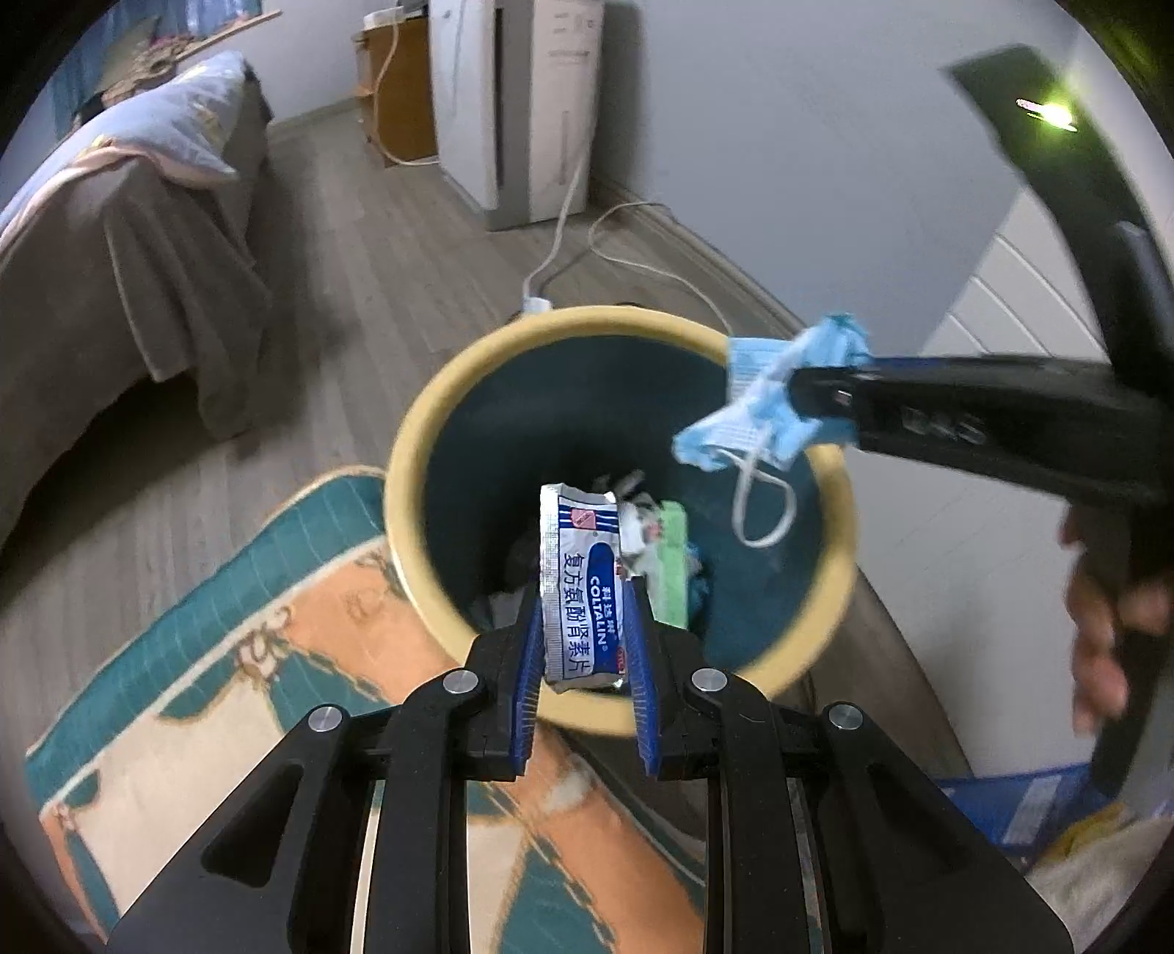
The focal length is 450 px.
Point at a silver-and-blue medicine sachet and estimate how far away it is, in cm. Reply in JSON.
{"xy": [579, 587], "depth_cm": 11.6}
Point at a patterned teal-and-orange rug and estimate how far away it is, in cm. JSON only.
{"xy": [219, 660], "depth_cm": 16.9}
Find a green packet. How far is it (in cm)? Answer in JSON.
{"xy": [672, 565], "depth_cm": 31.7}
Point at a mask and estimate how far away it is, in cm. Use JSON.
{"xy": [763, 410], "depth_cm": 16.3}
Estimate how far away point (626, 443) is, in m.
0.375
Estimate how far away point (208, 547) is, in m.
0.426
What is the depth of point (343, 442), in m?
0.520
